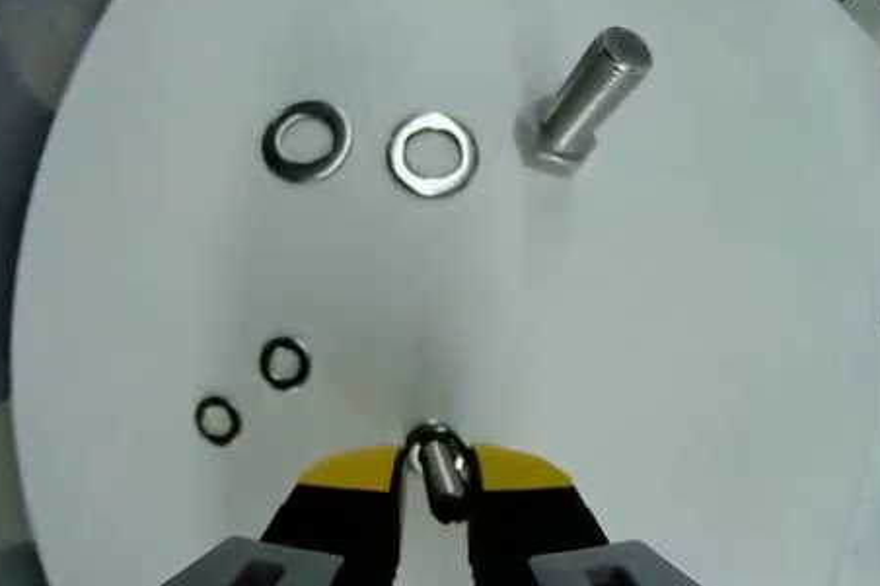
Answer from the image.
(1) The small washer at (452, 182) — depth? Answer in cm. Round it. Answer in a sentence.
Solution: The small washer at (452, 182) sits about 15 centimeters away.
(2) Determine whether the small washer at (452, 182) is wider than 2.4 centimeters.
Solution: Yes.
